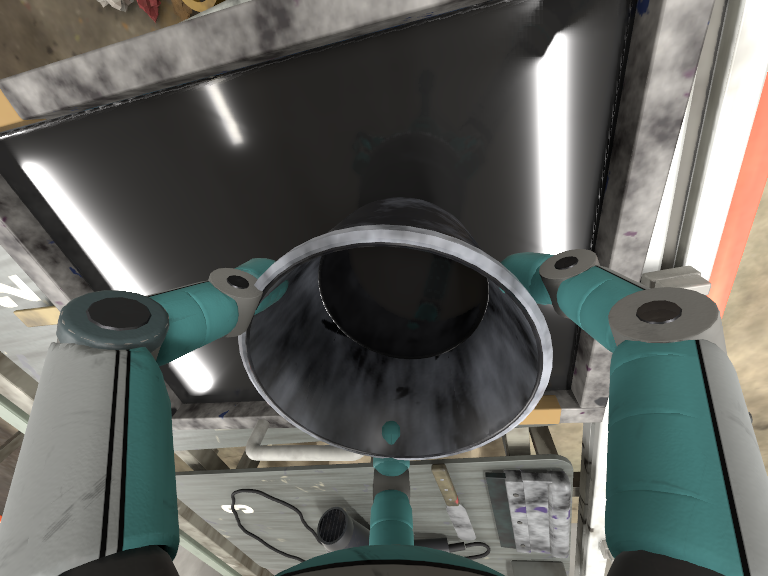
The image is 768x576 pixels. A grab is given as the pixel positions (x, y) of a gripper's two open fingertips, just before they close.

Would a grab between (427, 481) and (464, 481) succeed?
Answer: Yes

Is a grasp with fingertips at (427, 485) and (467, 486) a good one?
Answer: Yes

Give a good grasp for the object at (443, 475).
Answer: [[432, 483], [460, 482]]

